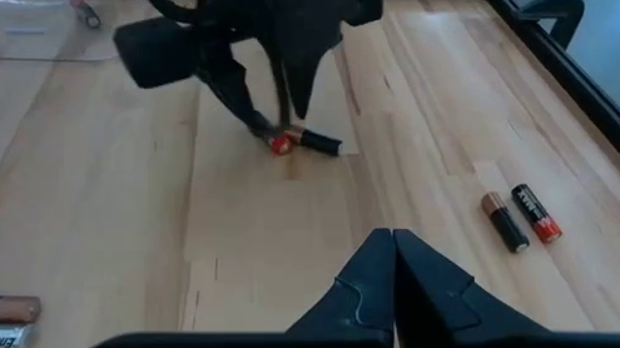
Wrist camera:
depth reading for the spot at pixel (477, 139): 14 inches.
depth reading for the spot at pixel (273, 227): 11 inches.
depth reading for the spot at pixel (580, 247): 11 inches.
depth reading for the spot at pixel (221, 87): 11 inches.
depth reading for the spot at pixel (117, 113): 14 inches.
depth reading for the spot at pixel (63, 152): 13 inches.
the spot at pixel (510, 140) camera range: 14 inches.
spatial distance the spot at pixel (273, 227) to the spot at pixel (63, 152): 7 inches.
